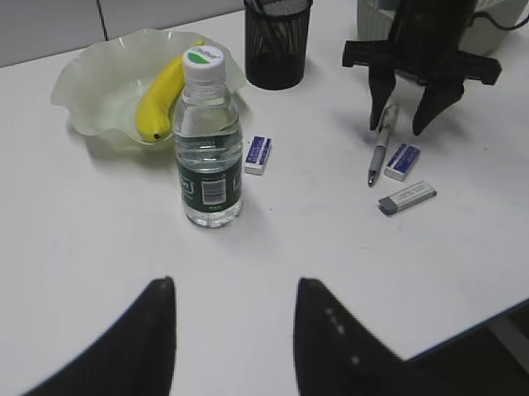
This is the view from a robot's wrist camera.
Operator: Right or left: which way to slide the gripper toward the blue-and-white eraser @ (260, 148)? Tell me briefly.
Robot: right
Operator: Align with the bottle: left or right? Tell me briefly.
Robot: Should be left.
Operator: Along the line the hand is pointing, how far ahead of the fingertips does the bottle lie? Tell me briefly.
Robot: About 0.249 m, forward only.
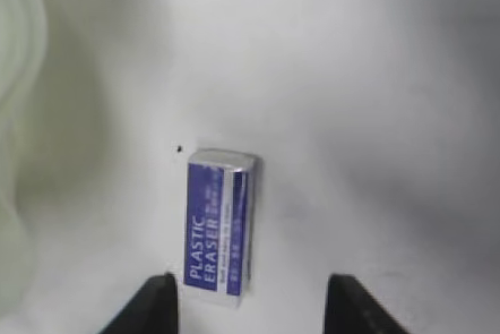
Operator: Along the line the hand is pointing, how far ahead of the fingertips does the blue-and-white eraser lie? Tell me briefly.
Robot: About 0.066 m, forward only.
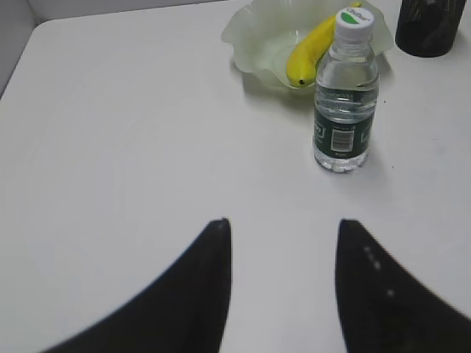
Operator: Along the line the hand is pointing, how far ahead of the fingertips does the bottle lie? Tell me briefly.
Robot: About 0.243 m, forward only.
